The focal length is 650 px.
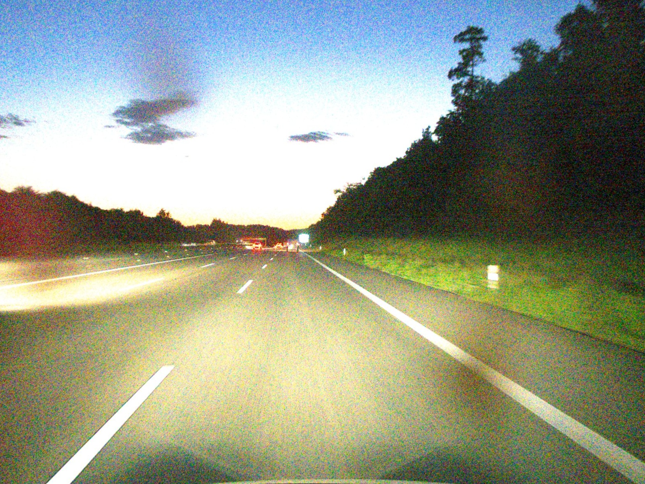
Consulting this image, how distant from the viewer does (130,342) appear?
9.72 meters

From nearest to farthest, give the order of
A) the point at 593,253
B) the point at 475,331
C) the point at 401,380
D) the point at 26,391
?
the point at 26,391, the point at 401,380, the point at 475,331, the point at 593,253

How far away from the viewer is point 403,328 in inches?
475

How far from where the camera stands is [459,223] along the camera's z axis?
43.2m

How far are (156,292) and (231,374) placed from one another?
11.7 m

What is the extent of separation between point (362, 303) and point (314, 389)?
380 inches

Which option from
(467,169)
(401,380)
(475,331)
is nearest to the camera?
(401,380)

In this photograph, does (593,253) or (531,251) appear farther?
(531,251)

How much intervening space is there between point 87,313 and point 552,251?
18898 mm

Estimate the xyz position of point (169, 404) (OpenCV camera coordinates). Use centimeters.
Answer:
(-144, 145, 609)

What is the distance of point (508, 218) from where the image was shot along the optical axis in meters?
38.6

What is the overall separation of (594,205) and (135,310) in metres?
21.1

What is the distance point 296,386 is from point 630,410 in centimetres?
330

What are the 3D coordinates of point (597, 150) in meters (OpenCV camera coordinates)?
(10.77, -3.41, 25.81)

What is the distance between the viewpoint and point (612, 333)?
37.8 ft

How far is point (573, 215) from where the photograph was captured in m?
28.9

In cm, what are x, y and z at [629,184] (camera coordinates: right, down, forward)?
(1161, -207, 2493)

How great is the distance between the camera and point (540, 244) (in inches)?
1088

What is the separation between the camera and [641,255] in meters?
19.7

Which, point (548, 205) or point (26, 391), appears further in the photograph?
point (548, 205)

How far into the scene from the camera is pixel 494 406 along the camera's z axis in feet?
20.6

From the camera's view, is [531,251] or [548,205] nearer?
[531,251]

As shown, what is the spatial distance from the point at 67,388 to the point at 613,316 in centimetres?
1032
